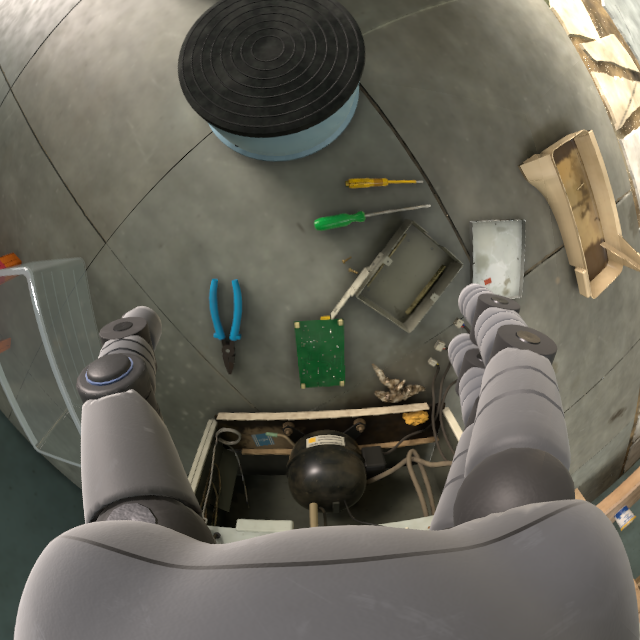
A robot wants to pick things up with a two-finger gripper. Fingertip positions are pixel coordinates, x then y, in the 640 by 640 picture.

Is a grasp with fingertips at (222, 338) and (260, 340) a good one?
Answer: No

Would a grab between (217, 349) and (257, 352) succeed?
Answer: No

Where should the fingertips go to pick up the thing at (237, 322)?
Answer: [[209, 326], [246, 330]]

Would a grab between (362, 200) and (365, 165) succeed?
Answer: Yes

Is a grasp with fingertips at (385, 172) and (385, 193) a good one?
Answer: Yes

